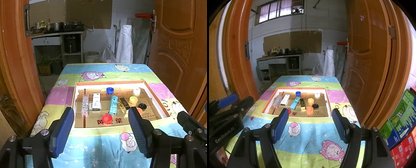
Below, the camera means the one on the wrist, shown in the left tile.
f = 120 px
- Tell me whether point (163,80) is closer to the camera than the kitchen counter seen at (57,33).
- Yes.
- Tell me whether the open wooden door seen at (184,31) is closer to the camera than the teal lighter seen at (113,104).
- No.
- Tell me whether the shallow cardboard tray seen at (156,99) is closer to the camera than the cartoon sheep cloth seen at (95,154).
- No.
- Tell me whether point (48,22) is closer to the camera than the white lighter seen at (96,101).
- No.
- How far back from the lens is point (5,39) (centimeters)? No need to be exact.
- Approx. 18 centimeters.
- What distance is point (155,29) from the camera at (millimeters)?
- Approx. 1037 millimeters.
